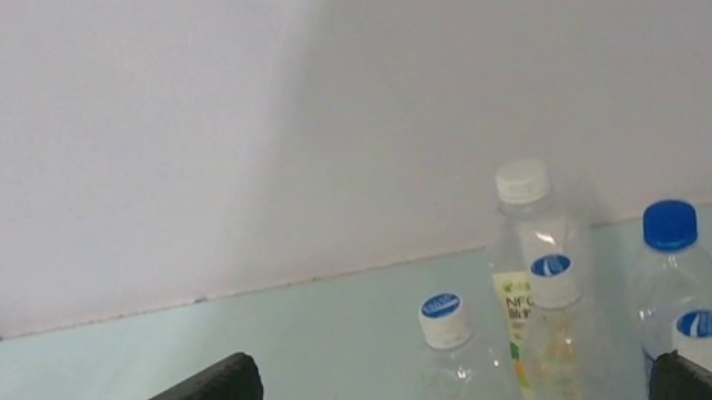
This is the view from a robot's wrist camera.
Prompt: Was the camera aimed too far right to have the cap at <671, 215> centred?
Response: no

Prompt: Is a small rightward camera yaw a good way to centre the cap at <671, 215>?
Response: yes

